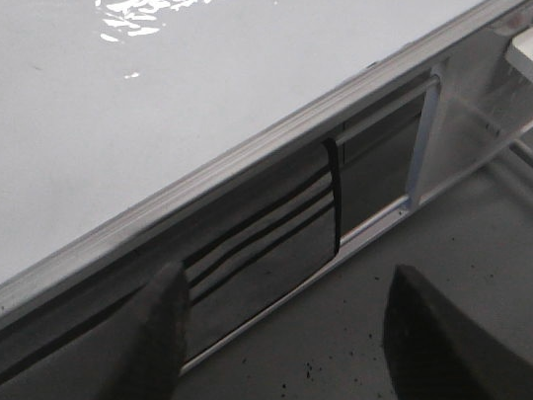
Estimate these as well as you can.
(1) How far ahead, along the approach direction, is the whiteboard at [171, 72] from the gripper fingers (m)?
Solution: 0.219m forward.
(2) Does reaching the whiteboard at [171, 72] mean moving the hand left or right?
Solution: Looks like left.
